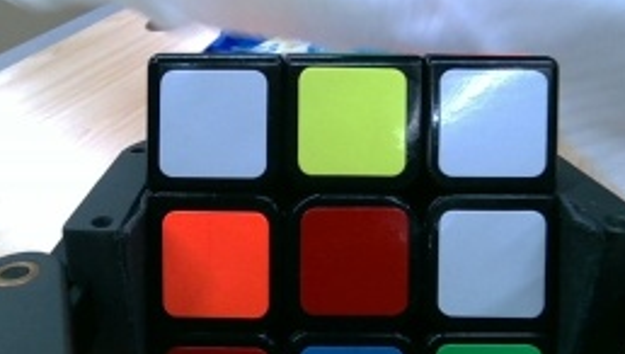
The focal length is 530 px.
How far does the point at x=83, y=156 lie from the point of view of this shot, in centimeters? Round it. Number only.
31
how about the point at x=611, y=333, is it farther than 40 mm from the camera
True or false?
true
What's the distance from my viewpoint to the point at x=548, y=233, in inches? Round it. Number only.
3
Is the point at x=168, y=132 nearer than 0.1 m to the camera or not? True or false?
true
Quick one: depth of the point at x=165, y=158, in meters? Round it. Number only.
0.08
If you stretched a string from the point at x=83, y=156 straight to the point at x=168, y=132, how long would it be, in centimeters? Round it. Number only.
26
